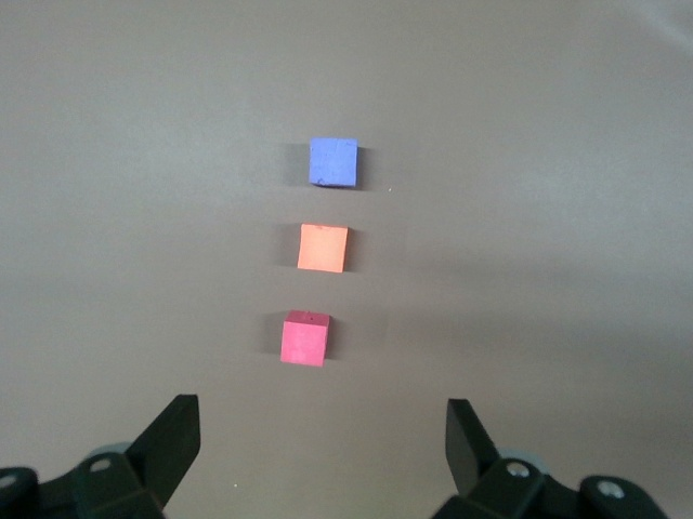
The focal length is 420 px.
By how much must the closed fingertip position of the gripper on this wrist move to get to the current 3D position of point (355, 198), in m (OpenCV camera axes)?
(0.019, -0.158, 0.445)

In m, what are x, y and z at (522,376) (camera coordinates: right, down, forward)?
(0.267, 0.174, 0.645)

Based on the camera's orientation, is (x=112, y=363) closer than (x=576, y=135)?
No

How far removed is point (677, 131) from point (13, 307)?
3.325 feet

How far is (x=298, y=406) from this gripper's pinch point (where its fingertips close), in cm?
52.1

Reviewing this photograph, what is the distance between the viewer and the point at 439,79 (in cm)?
58.4

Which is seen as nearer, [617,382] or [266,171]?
[266,171]

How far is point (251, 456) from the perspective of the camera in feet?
2.193

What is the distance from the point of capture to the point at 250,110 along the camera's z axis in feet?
1.942

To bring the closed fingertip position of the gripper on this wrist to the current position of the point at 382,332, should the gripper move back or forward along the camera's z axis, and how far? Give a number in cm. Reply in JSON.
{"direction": "forward", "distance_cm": 47.3}

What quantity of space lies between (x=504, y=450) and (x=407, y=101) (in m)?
0.556

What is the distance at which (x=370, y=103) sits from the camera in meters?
0.589

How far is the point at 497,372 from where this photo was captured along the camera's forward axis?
2.115 feet

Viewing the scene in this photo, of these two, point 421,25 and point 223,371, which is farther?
point 223,371

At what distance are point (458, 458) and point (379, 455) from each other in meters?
0.581

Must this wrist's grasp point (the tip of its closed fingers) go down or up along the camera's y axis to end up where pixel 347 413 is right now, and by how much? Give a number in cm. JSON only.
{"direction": "down", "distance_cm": 17.2}

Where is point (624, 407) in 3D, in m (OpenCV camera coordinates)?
(0.429, 0.224, 0.650)

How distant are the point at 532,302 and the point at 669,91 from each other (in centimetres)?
35.0

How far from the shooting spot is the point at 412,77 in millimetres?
584

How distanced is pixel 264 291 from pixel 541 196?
0.430 metres

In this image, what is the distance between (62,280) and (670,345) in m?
0.931

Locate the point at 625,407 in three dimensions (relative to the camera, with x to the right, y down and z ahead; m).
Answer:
(0.431, 0.224, 0.650)

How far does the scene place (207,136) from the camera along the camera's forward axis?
1.961 ft

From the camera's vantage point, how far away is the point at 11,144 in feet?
1.972

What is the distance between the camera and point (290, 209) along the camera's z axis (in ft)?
2.008
